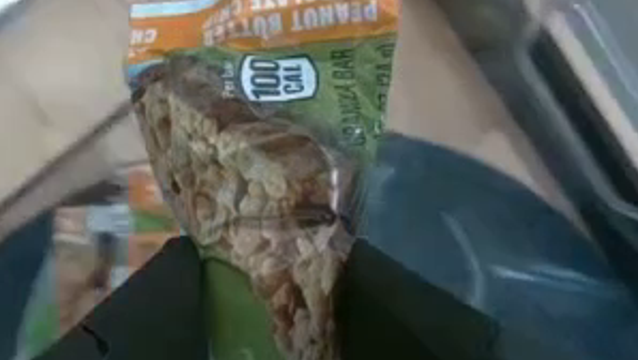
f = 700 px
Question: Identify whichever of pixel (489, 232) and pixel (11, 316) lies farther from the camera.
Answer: It's pixel (489, 232).

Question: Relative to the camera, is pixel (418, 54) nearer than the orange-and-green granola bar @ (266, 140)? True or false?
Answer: false

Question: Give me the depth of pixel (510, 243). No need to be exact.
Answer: 29 cm from the camera.

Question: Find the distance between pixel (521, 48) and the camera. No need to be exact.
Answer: I'd say 28 cm.

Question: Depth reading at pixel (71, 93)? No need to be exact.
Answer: About 21 cm from the camera.

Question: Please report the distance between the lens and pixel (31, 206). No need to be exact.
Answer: It's about 21 cm away.

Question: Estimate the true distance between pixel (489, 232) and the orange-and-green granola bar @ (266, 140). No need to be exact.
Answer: I'd say 21 cm.

